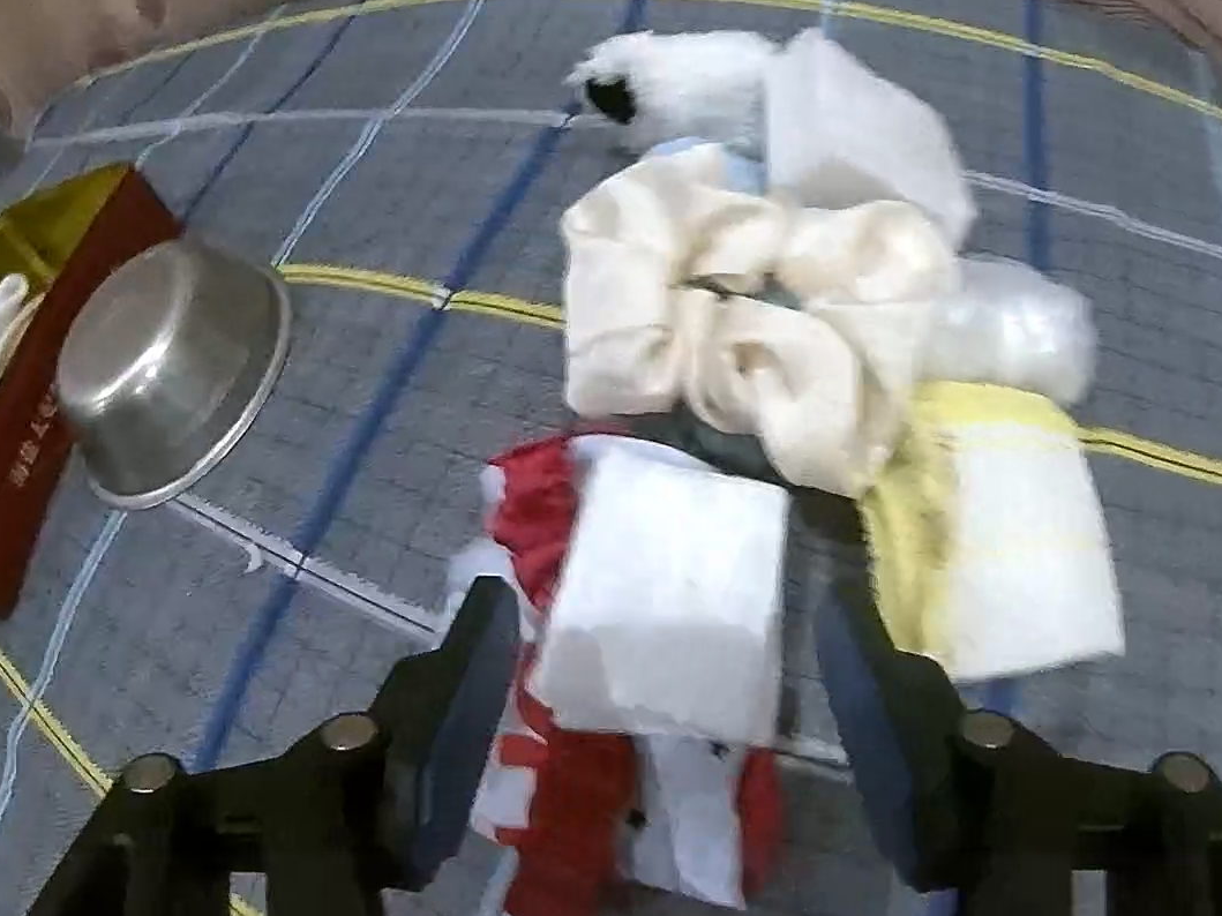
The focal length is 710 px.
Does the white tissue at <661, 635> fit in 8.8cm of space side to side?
yes

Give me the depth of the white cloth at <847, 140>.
Looks like 0.191m.

